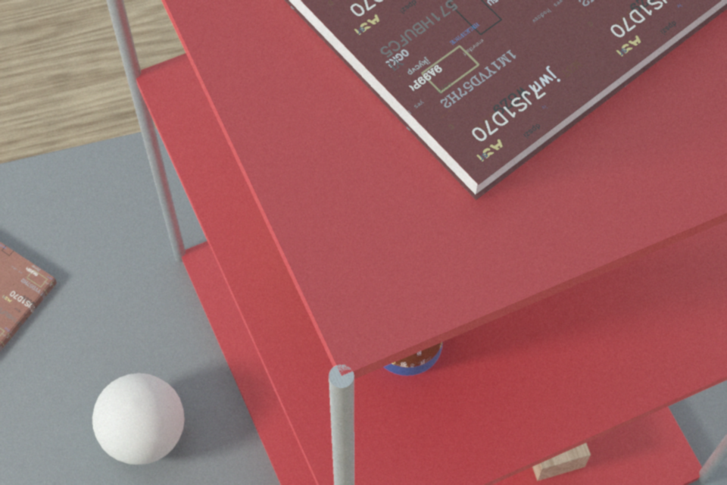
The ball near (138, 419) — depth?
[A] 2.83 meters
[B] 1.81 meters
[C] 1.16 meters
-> C
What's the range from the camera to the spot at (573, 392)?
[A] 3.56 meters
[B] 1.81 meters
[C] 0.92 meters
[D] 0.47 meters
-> C
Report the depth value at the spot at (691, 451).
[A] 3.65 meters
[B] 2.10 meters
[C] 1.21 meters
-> C
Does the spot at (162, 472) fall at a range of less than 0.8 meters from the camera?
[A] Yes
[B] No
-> B
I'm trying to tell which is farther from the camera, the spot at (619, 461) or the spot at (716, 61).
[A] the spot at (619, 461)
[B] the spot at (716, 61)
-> A
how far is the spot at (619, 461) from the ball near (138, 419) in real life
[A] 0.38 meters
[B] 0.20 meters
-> A
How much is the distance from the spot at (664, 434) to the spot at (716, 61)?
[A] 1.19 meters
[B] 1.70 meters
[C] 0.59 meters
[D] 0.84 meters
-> C
